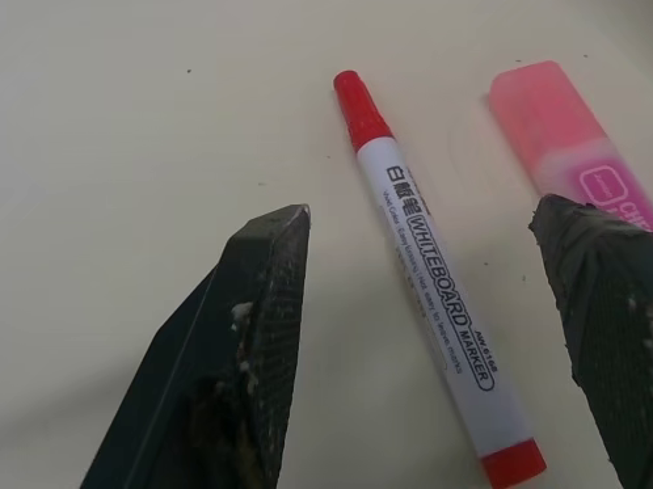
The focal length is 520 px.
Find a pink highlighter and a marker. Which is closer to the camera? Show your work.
Pink highlighter: pixel (557, 138), depth: about 14.8 cm
Marker: pixel (484, 397), depth: about 11.3 cm
Compare the depths: 11.3 < 14.8
Answer: marker
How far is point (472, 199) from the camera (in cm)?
15.4
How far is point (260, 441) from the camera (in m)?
0.069
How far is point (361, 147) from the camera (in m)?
0.156
